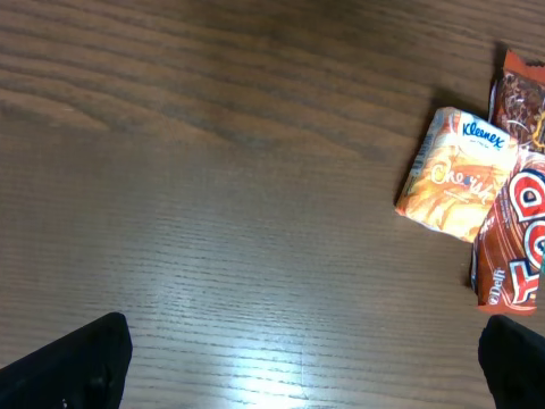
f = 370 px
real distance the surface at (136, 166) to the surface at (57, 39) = 8.6 cm
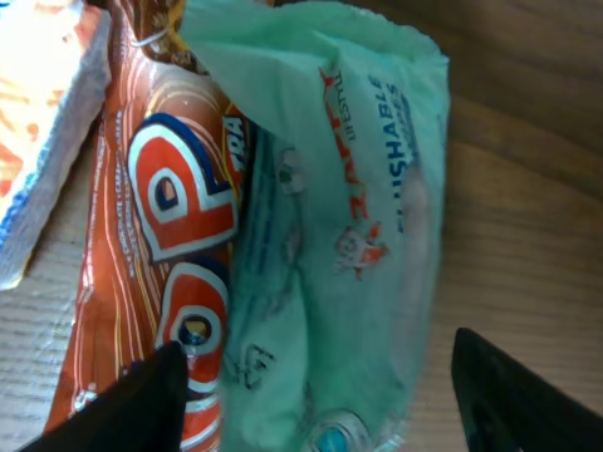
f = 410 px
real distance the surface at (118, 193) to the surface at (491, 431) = 9.4 cm
